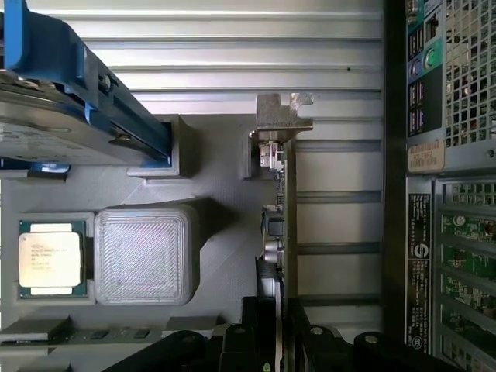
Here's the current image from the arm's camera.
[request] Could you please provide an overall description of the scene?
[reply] The scene shows a ribbed metallic work surface bearing a grey fixture that holds computer components, including a processor at the lower left and a blue-framed part at the upper left. Dark gripper fingers extend from the bottom edge towards an upright, thin component near the centre. A computer chassis with ports and perforated metal panels stands along the right side.
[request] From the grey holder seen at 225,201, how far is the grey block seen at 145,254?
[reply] 5.6 inches
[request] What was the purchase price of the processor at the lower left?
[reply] The purchase price of the processor cannot be determined from the photo.
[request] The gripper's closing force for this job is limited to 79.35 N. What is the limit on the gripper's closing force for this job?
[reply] The gripper's closing force is limited to 79.35 N.
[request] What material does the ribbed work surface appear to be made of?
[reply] The ribbed work surface appears to be made of metal.
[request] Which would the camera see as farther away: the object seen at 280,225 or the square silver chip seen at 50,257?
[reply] The square silver chip
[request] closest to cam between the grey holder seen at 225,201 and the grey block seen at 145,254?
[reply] The grey block
